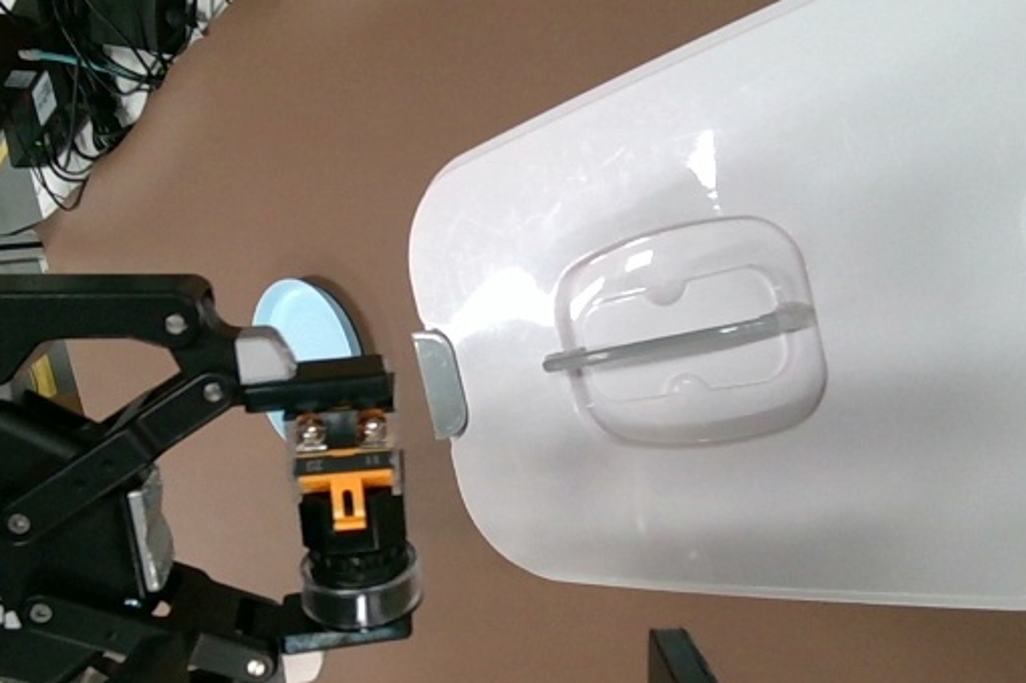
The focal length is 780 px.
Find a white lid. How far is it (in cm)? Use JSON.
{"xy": [813, 182], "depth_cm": 30.0}
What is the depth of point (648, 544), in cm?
38.4
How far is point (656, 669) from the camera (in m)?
0.14
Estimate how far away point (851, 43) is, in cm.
28.2
